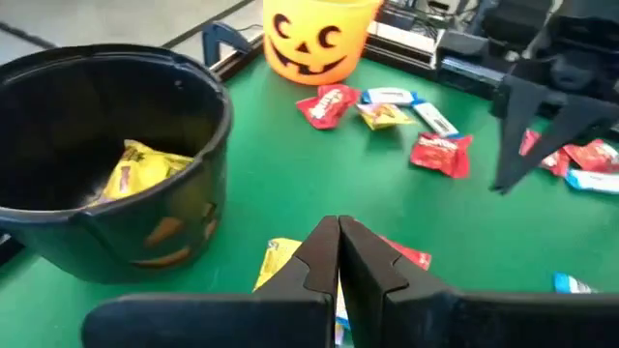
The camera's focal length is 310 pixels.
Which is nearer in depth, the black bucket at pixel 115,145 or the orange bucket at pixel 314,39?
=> black bucket
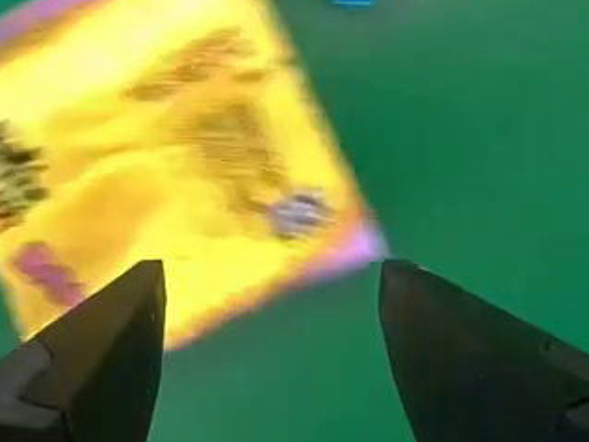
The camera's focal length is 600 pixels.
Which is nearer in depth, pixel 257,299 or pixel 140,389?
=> pixel 140,389
